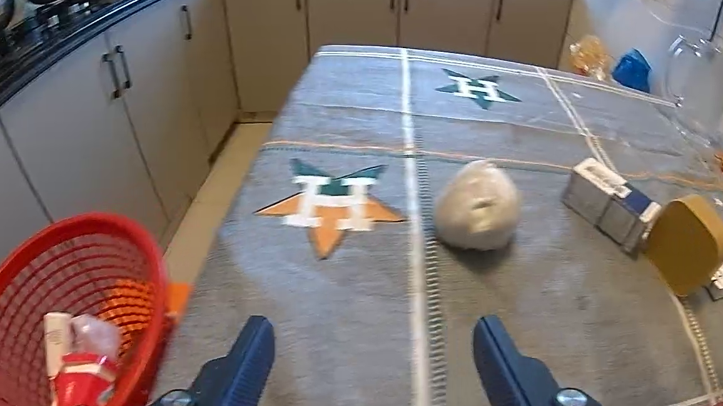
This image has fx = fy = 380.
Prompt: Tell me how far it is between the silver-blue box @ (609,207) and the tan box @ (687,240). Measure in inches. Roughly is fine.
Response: 3in

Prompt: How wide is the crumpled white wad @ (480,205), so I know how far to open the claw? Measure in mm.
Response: 56mm

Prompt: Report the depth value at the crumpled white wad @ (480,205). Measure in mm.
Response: 224mm

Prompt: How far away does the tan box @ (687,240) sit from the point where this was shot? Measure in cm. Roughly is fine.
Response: 21cm

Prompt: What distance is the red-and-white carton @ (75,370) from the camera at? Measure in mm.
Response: 213mm

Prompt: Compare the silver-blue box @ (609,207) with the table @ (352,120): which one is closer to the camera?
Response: The silver-blue box

